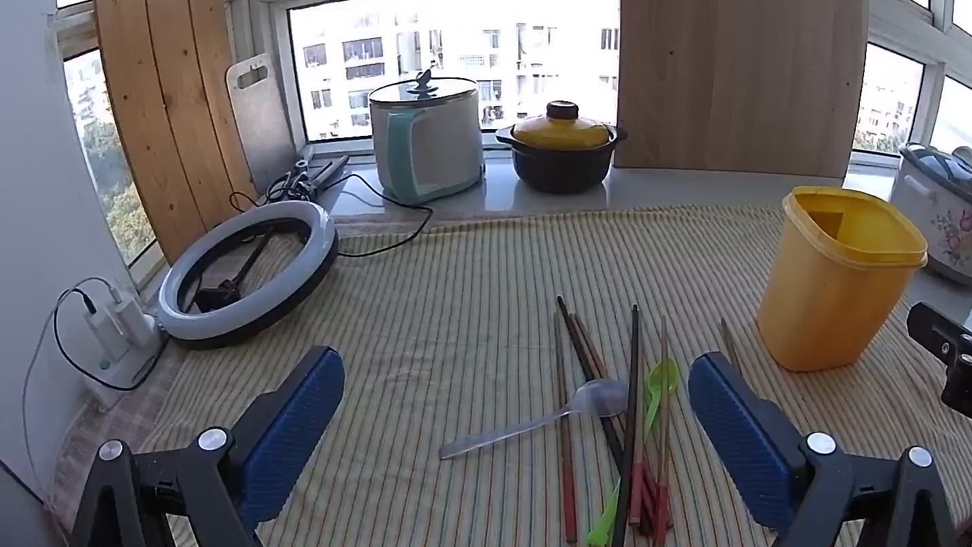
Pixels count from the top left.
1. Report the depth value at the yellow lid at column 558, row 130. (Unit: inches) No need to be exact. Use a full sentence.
The yellow lid at column 558, row 130 is at a depth of 22 in.
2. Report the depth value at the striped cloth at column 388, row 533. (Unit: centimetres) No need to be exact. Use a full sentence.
Along the camera's viewing axis, the striped cloth at column 388, row 533 is 21 cm out.
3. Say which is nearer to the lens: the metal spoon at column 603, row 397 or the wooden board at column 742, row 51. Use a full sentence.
When the metal spoon at column 603, row 397 and the wooden board at column 742, row 51 are compared by distance to the camera, the closer is the metal spoon.
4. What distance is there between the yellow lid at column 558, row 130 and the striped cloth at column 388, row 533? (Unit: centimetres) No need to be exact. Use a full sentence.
From the yellow lid at column 558, row 130 to the striped cloth at column 388, row 533 it is 51 cm.
